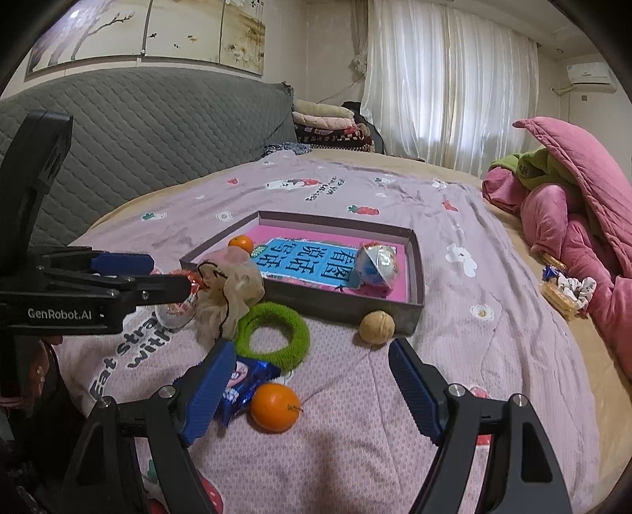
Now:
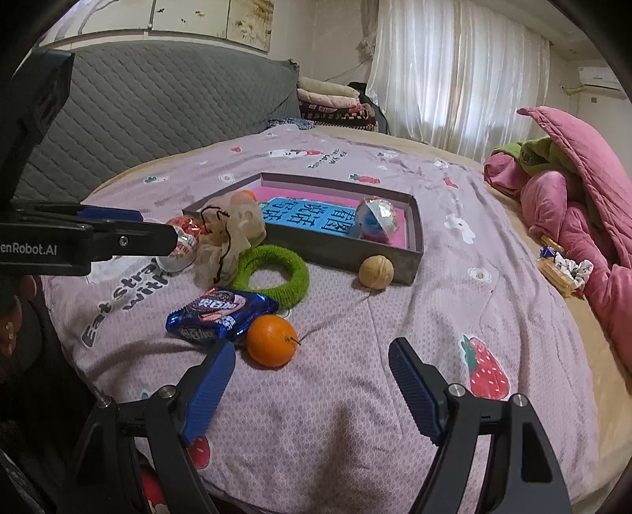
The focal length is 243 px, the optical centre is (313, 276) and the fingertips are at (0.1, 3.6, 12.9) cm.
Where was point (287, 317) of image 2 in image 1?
[289, 379]
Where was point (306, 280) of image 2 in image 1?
[306, 340]
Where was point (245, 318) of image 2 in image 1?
[248, 388]
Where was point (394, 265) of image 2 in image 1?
[394, 321]
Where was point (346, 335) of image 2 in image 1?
[348, 396]
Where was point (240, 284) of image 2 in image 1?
[241, 347]
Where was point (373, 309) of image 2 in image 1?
[374, 367]
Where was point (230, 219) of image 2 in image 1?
[227, 282]
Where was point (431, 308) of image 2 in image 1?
[432, 361]
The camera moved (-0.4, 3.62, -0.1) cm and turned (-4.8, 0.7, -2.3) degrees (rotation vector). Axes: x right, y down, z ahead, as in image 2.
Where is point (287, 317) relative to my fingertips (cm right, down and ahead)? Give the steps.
In image 1: (289, 379)
Lens distortion: too large to triangulate
Depth ~ 20.4 cm
Right of the camera = (x - centre x) * depth / focal length = (287 - 313) * 20.4 / 243 = -2.2 cm
Down from the camera = (y - centre y) * depth / focal length = (317 - 276) * 20.4 / 243 = 3.4 cm
From the fingertips = (right, down, depth) - fingertips = (-2.2, 3.4, 20.4) - (0.1, 3.6, 12.9) = (-2.3, -0.2, 7.5) cm
Between the fingers? no
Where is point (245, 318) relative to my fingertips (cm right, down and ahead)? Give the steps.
In image 1: (248, 388)
Lens distortion: too large to triangulate
Depth ~ 16.5 cm
Right of the camera ~ -4.8 cm
Down from the camera ~ 2.9 cm
From the fingertips = (right, down, depth) - fingertips = (-4.8, 2.9, 16.5) - (0.1, 3.6, 12.9) = (-4.9, -0.7, 3.6) cm
Between the fingers? no
